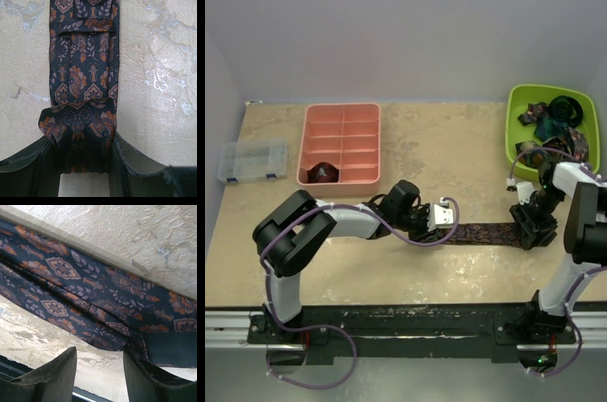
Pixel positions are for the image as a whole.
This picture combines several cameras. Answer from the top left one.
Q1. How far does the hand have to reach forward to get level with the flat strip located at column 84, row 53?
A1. 50 millimeters from the fingertips.

